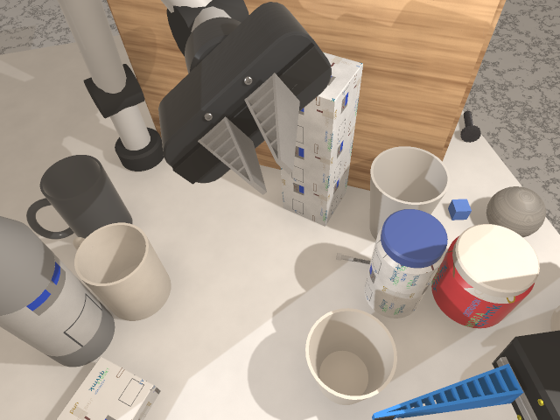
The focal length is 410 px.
### What's the length of the vector from the jar at (404, 262) to the cup at (405, 183)? A rough figure will do. Don't use digits.
One hundred seventy-nine millimetres

### closer one? the box at (324, 145) / the jar at (404, 262)
The jar

### What's the spatial distance between pixel (35, 310) and the box at (324, 145)? A rough figure will do. Don't use digits.
Three hundred twenty-two millimetres

### What is the distance between the camera and the cup at (405, 183)? A rough figure will do. Don't use digits.
Five hundred thirty-seven millimetres

### distance from camera to pixel (35, 310)? A rough figure will do. Don't use digits.
Three hundred sixty-five millimetres

### How far does the camera sit from pixel (513, 101)? A rough figure will do. Don't use digits.
One thousand nine hundred millimetres

